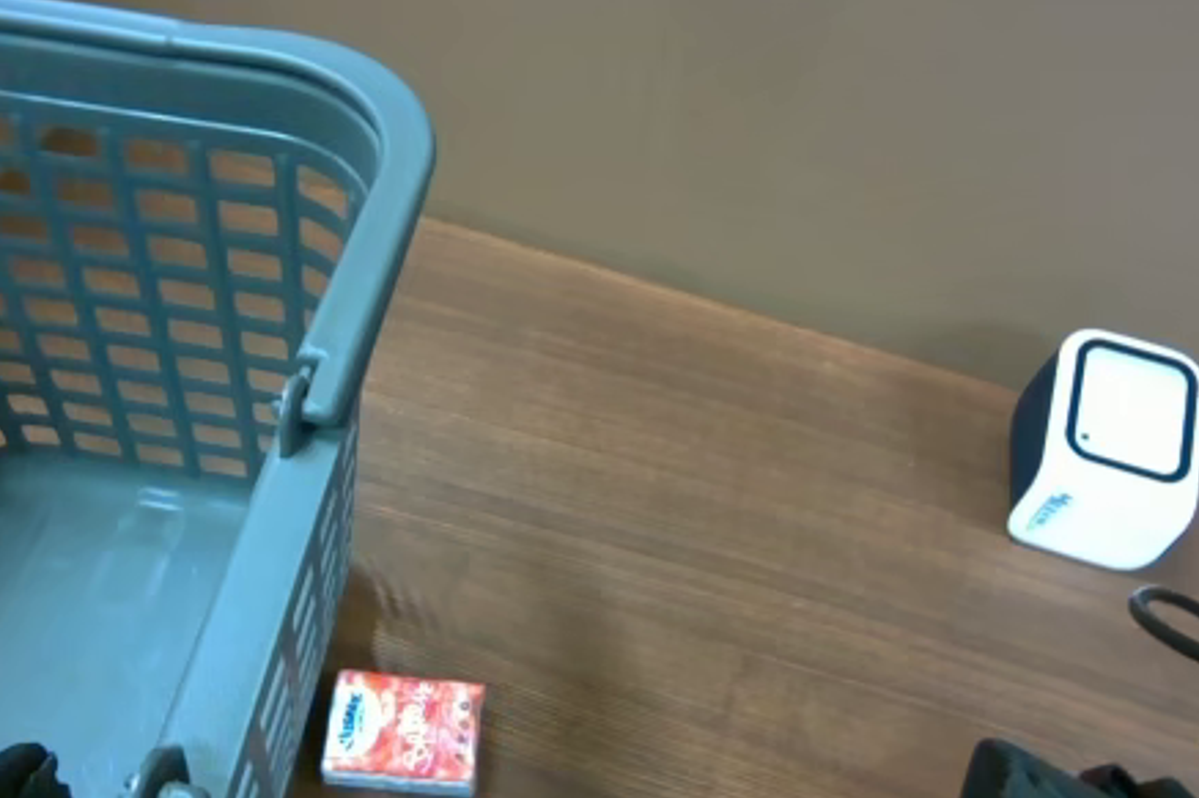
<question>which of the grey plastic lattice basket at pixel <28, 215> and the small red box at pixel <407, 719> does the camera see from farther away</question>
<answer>small red box</answer>
